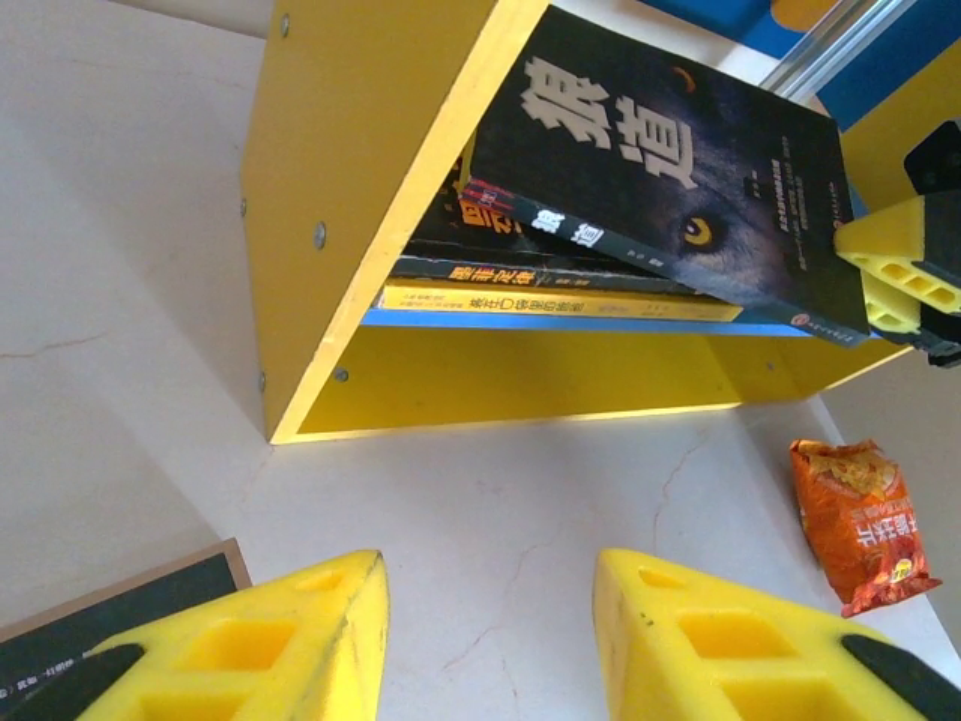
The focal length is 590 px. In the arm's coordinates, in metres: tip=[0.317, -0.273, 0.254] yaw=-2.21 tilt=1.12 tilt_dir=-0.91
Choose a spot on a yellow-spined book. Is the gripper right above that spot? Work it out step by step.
Yellow-spined book: pixel (401, 293)
Spot straight below the gripper: (242, 695)
Error right in the image ≈ 0.006 m
Error up in the image ≈ 0.120 m
Image right, in the arm's axes = (cos(yaw), sin(yaw)) = (cos(-2.21), sin(-2.21)) = (-0.597, -0.803)
Image up, in the arm's axes = (-sin(yaw), cos(yaw)) = (0.803, -0.597)
Move = error right × image right + error up × image up = 0.006 × (-0.597, -0.803) + 0.120 × (0.803, -0.597) = (0.093, -0.076) m
Goal = tip + move = (0.317, -0.273) + (0.093, -0.076) = (0.410, -0.349) m
Length of the move = √(0.093² + (-0.076)²) = 0.120 m
Lined up (within 0.02 m)? 0.120 ≥ 0.02, so no
